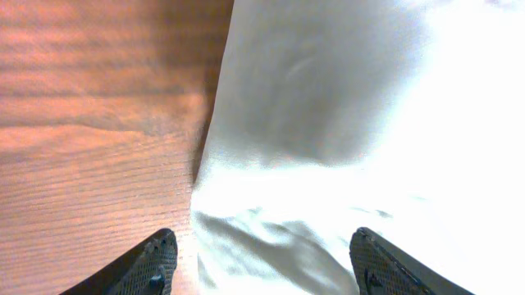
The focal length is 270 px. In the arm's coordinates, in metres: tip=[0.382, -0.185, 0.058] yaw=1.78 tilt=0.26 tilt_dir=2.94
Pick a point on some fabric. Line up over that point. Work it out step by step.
Fabric: at (365, 135)
Spot straight below the gripper: (251, 181)
Gap right in the picture ≈ 0.067 m
Gap up in the picture ≈ 0.028 m
Picture right, in the arm's axes = (cos(yaw), sin(yaw)) = (cos(1.78), sin(1.78)) = (-0.208, 0.978)
Picture up, in the arm's axes = (-sin(yaw), cos(yaw)) = (-0.978, -0.208)
Move = gap right * picture right + gap up * picture up = 0.067 * (-0.208, 0.978) + 0.028 * (-0.978, -0.208) = (-0.041, 0.060) m
Goal = tip + move = (0.382, -0.185) + (-0.041, 0.060) = (0.341, -0.125) m
Distance to move = sqrt((-0.041)^2 + 0.060^2) = 0.073 m
Lined up before moving (within 0.02 m)? 0.073 >= 0.02, so no
